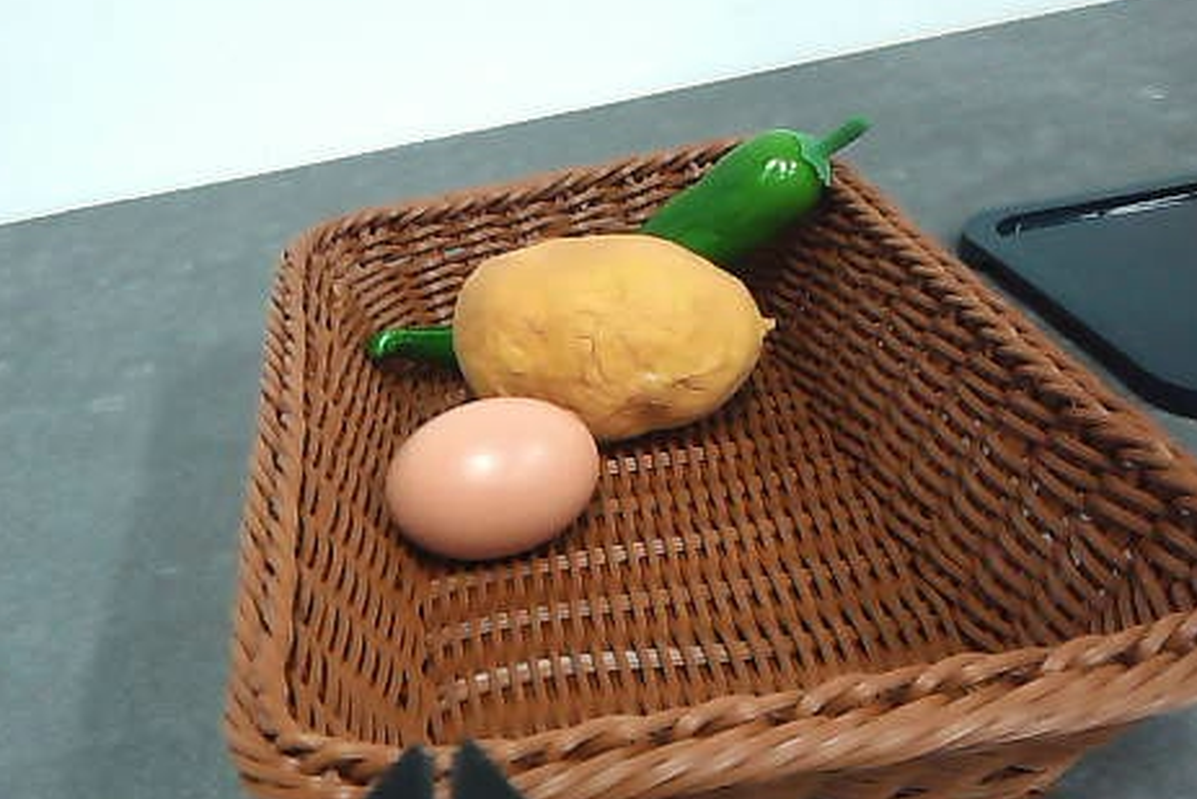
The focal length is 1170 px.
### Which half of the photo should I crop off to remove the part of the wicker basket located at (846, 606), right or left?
right

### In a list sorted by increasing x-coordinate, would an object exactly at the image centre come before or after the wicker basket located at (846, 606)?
before

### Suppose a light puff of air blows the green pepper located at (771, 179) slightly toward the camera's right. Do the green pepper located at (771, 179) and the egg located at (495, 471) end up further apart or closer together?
further apart

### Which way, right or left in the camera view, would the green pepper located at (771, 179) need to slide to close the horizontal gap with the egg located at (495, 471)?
left

